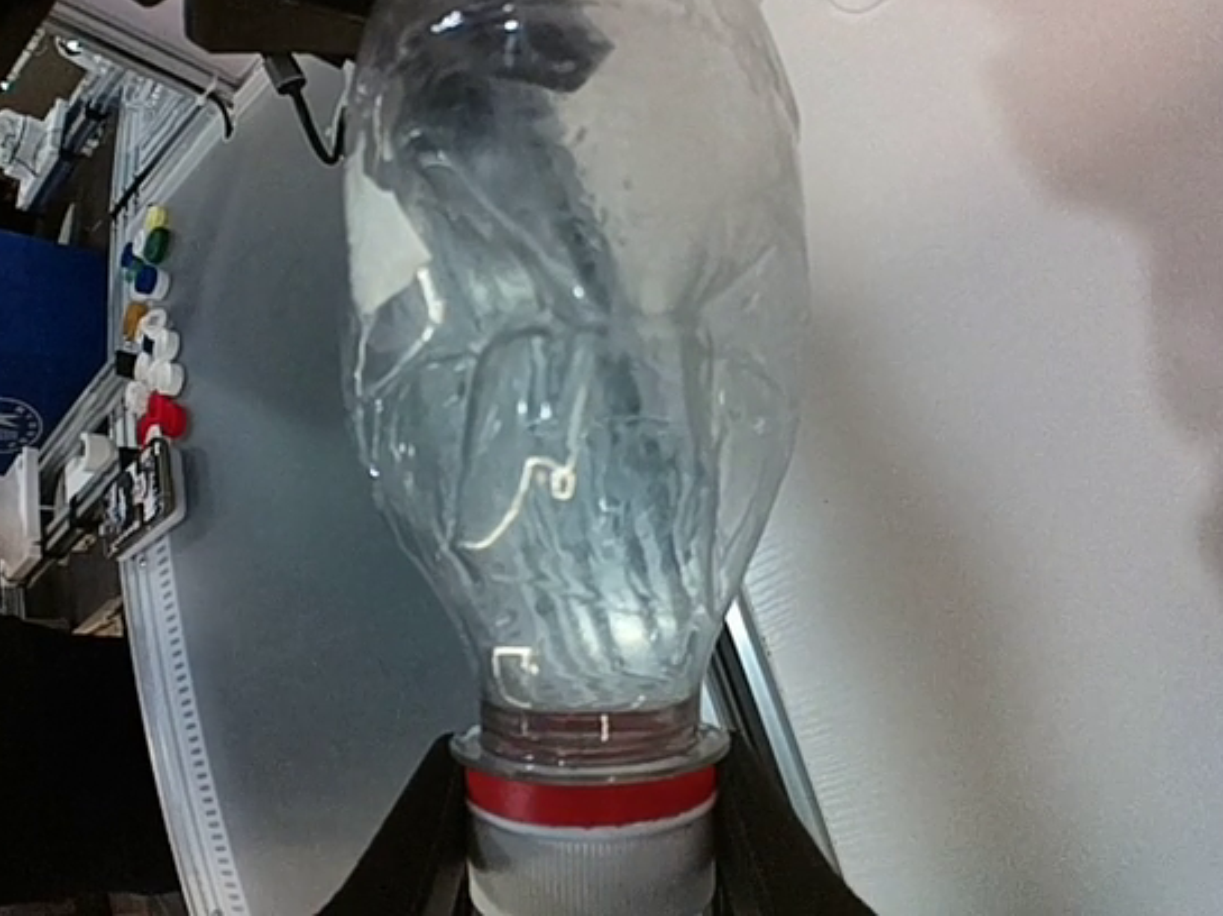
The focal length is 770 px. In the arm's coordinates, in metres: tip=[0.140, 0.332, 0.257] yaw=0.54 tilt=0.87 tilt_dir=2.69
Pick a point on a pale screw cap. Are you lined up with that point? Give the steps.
Pale screw cap: pixel (589, 878)
Going straight down, the gripper lands at: (906, 619)
Error right in the image ≈ 0.013 m (measured in the arm's xy plane; from this camera angle, the point appears left of the landing spot)
Error up in the image ≈ -0.007 m
Image right, in the arm's axes = (cos(yaw), sin(yaw)) = (cos(0.54), sin(0.54)) = (0.858, 0.514)
Image up, in the arm's axes = (-sin(yaw), cos(yaw)) = (-0.514, 0.858)
Move = error right × image right + error up × image up = 0.013 × (0.858, 0.514) + (-0.007) × (-0.514, 0.858) = (0.015, 0.001) m
New position = tip + move = (0.140, 0.332) + (0.015, 0.001) = (0.155, 0.333) m
Length of the move = √(0.015² + 0.001²) = 0.015 m
Lined up (within 0.02 m)? 0.015 < 0.02, so yes
